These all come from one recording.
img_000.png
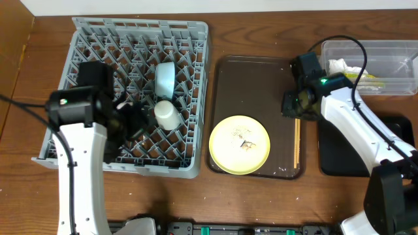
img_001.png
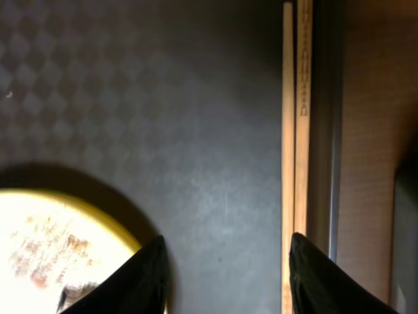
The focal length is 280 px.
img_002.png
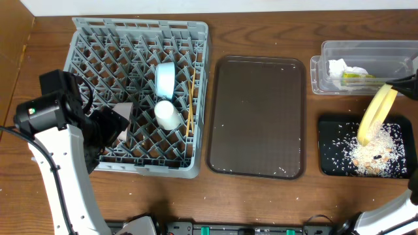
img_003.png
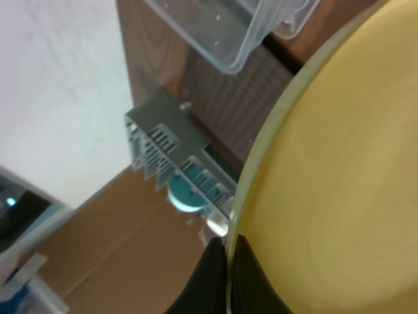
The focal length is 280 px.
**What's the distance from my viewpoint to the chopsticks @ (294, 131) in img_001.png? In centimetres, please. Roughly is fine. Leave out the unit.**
16

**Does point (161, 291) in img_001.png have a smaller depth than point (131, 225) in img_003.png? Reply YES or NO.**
YES

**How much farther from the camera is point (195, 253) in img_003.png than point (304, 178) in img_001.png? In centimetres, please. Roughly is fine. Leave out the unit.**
101

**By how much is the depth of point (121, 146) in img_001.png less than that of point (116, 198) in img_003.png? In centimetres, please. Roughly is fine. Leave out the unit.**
102

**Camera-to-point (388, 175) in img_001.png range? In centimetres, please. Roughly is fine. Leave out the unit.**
16

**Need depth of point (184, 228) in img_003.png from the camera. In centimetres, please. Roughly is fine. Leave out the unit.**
120

